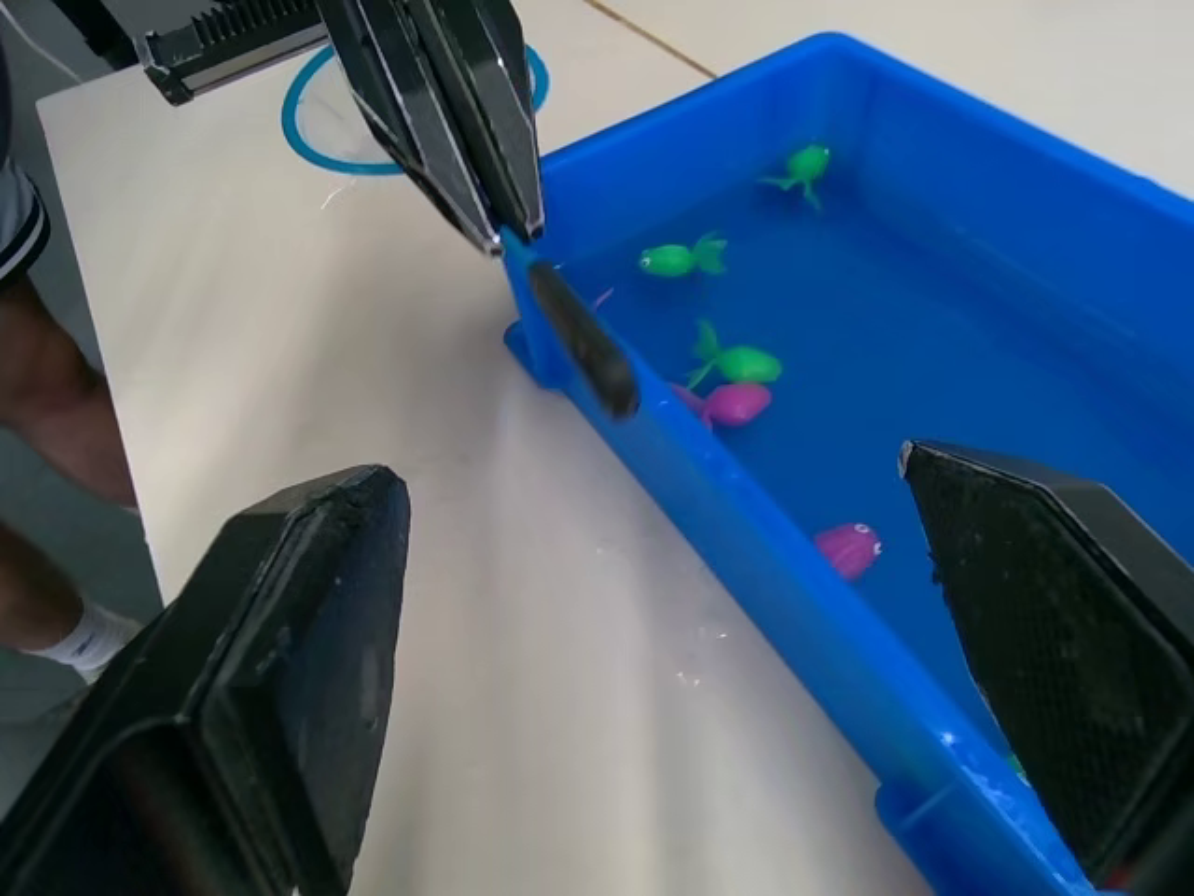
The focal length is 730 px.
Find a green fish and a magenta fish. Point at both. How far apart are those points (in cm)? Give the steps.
Green fish: pixel (743, 364), depth ≈ 26.4 cm
Magenta fish: pixel (735, 402), depth ≈ 25.5 cm
Offset across the image ≈ 1.5 cm
Depth offset = 26.4 - 25.5 = 0.9 cm
Straight-line distance = sqrt(offset across the image^2 + depth offset^2) = sqrt(1.5^2 + 0.9^2) = 1.7 cm
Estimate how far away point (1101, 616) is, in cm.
6.3
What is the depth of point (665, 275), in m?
0.30
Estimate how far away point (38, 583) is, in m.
0.85
